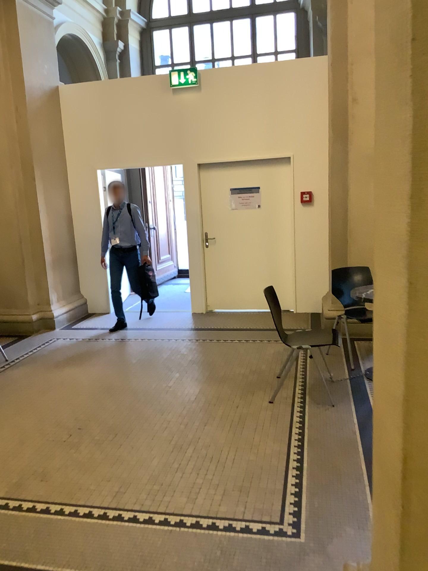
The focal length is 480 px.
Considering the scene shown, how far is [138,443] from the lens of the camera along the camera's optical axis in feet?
10.0

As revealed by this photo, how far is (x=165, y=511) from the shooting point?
237 centimetres

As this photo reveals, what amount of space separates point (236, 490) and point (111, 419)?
4.10ft

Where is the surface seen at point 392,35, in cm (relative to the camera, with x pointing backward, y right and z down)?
(-100, 38, -51)

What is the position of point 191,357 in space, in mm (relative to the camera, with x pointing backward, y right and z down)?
(-4656, -209, 760)

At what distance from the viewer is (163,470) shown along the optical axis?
2736 mm

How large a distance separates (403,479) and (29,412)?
10.5ft

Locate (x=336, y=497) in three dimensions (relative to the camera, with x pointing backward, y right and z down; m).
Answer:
(-2.40, 0.62, 1.10)

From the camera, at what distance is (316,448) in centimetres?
288

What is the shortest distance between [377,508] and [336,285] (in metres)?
2.82

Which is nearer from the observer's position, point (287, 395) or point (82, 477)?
point (82, 477)

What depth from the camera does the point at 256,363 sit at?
173 inches

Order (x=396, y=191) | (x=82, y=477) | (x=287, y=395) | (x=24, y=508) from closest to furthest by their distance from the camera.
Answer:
(x=396, y=191) → (x=24, y=508) → (x=82, y=477) → (x=287, y=395)

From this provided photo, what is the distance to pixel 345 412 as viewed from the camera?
3.31 metres

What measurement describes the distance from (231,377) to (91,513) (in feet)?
6.24

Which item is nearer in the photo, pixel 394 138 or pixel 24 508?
pixel 394 138

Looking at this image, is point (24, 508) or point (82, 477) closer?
point (24, 508)

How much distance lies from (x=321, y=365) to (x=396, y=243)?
9.83 ft

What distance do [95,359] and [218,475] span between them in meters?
2.36

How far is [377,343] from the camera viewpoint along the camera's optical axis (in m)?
1.21

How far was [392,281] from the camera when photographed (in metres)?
1.06

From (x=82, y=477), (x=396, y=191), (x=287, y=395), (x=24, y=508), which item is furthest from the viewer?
(x=287, y=395)

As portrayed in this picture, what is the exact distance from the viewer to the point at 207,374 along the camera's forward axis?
4.18m
